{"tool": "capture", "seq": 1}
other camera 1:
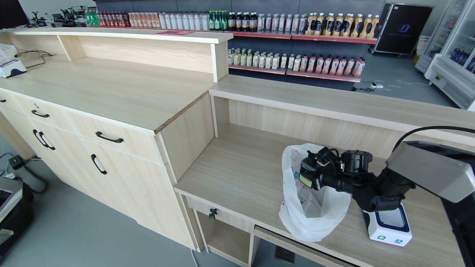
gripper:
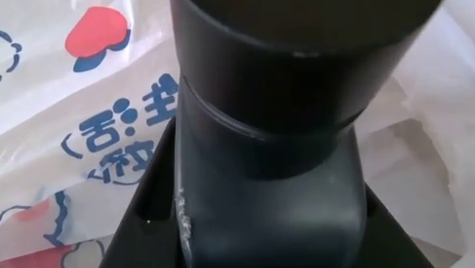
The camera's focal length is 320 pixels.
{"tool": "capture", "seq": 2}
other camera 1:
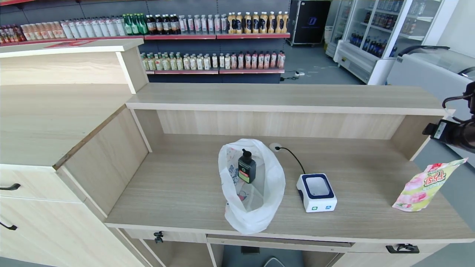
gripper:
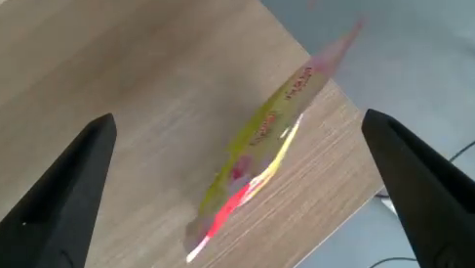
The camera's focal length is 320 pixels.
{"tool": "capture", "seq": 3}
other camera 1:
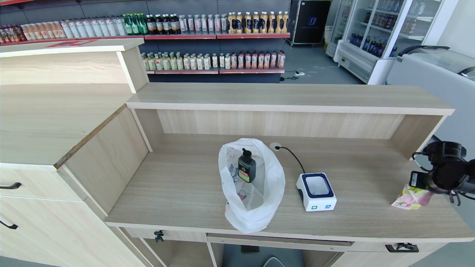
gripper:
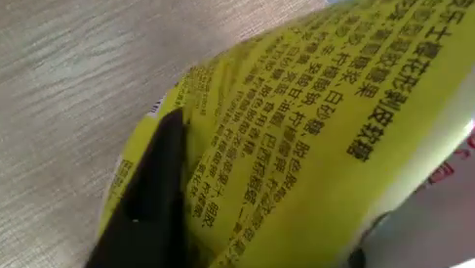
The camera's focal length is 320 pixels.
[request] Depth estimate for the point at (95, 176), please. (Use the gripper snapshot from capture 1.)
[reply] 157 mm
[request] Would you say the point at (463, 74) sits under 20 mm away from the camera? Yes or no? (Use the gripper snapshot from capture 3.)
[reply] No
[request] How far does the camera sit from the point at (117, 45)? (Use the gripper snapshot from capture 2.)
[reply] 395 mm
